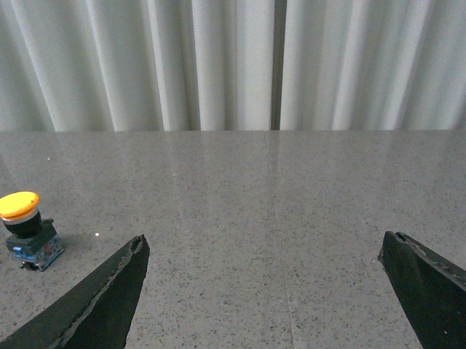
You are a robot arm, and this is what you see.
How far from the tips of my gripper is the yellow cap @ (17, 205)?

around 25.7 cm

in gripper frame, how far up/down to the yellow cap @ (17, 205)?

down 8.1 cm

